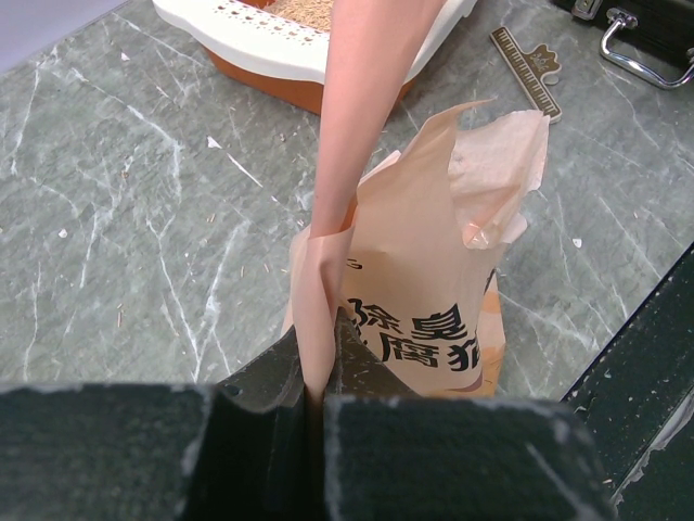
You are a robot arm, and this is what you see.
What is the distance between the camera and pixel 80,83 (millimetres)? 514
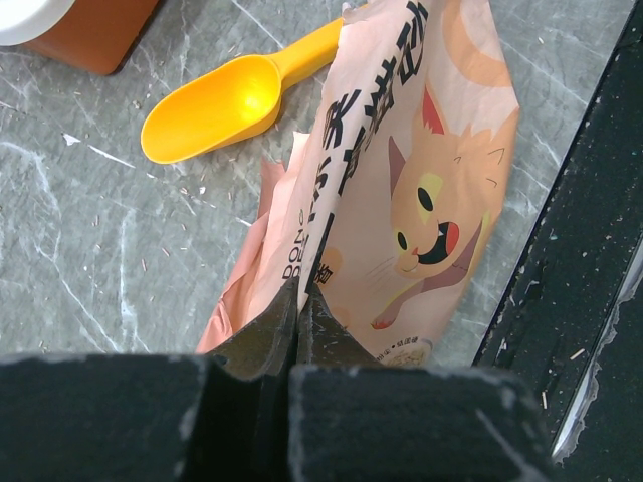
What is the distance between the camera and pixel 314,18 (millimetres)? 360
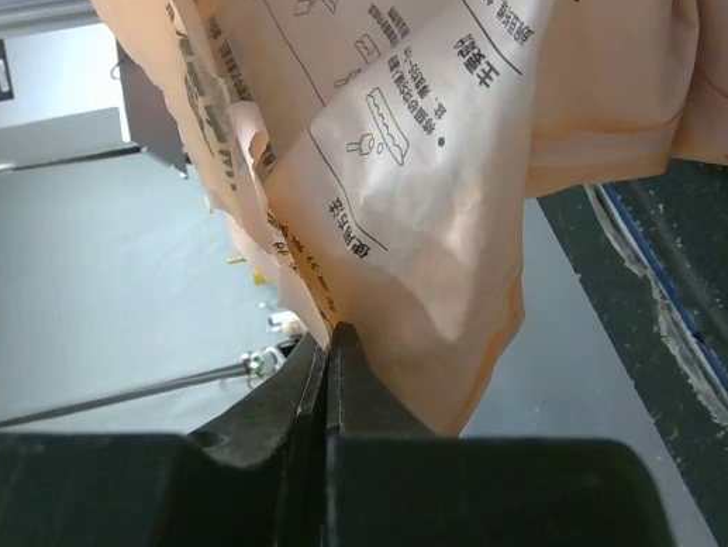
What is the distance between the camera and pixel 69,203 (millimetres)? 2792
